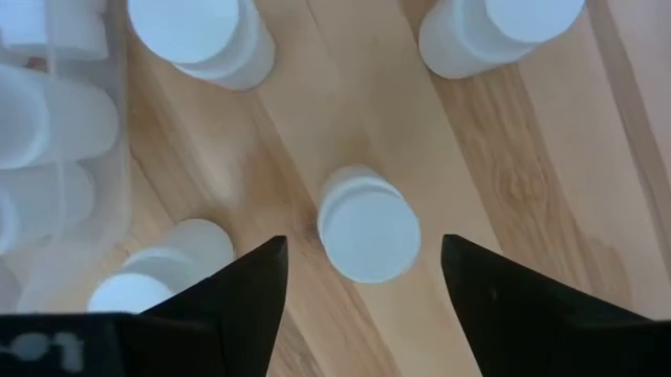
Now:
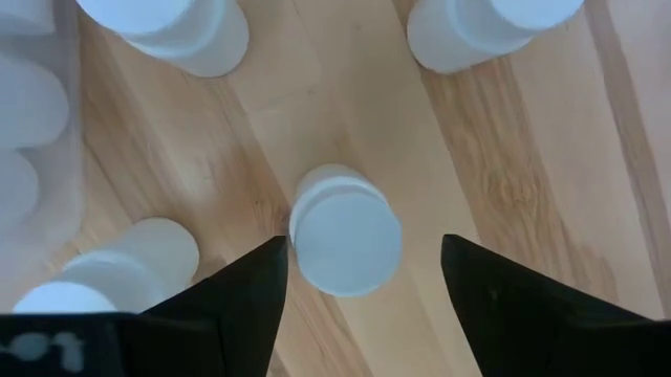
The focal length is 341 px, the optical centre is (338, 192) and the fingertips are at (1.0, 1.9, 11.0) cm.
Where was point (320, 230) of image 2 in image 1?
[345, 226]
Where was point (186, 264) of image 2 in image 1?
[221, 260]
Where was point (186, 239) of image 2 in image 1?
[221, 237]
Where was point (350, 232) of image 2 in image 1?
[374, 226]
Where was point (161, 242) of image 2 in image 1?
[203, 240]
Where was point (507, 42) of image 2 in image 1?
[509, 52]
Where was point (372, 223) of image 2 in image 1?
[394, 218]
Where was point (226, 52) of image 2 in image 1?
[256, 68]
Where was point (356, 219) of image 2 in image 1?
[379, 215]
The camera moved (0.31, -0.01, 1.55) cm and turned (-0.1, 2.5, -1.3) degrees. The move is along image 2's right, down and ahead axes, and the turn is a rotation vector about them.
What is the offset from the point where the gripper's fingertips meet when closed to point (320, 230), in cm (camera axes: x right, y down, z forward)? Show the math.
In image 1: (345, 226)
Lens distortion: small, but the parallax is too slight for a reliable depth
Depth by eye: about 10.8 cm
Right of the camera = (x - centre x) * depth / focal length = (320 - 338) * 10.8 / 341 = -0.6 cm
Down from the camera = (y - centre y) * depth / focal length = (230 - 192) * 10.8 / 341 = 1.2 cm
From the fingertips = (right, down, depth) - fingertips = (-0.6, 1.2, 10.8) - (1.0, 1.9, 11.0) = (-1.6, -0.7, -0.2) cm
Would the fingertips close on that exact spot? yes
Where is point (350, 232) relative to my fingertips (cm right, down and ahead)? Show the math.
In image 1: (374, 226)
Lens distortion: small
Without the rotation = (374, 226) rotated by (0.1, -2.5, 1.3) degrees = (358, 226)
Shift in x = 358 - 350 = 8 px, too small to triangulate
Depth by eye: about 10.9 cm
Right of the camera = (x - centre x) * depth / focal length = (350 - 338) * 10.9 / 341 = 0.4 cm
Down from the camera = (y - centre y) * depth / focal length = (232 - 192) * 10.9 / 341 = 1.3 cm
From the fingertips = (right, down, depth) - fingertips = (0.4, 1.3, 10.9) - (1.0, 1.9, 11.0) = (-0.6, -0.6, -0.1) cm
Would the fingertips close on that exact spot? yes
